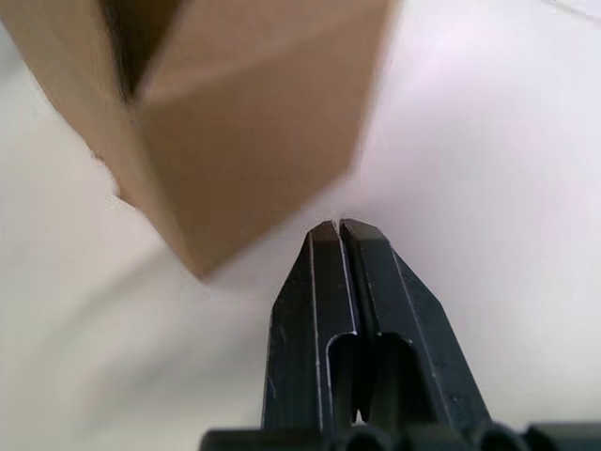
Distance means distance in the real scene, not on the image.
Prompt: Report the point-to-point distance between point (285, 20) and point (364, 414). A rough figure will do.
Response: 3 in

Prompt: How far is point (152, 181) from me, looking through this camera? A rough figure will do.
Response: 3 in

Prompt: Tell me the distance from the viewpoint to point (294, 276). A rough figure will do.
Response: 3 in

